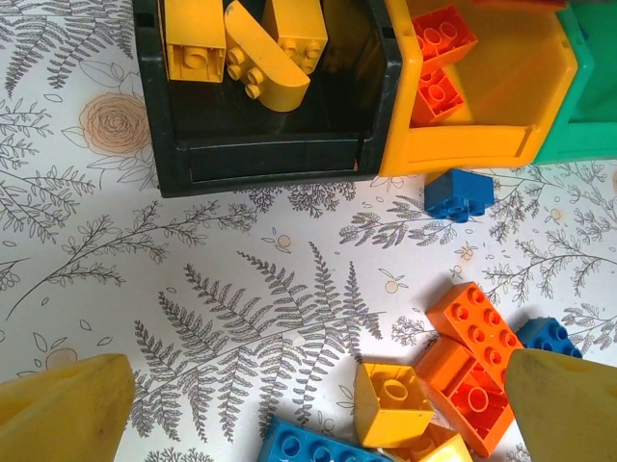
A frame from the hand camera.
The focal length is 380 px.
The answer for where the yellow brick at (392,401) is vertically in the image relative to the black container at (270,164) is down.
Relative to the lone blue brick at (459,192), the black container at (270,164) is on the left in the image.
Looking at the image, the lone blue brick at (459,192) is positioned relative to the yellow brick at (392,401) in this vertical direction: up.
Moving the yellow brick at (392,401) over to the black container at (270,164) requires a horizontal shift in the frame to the left.
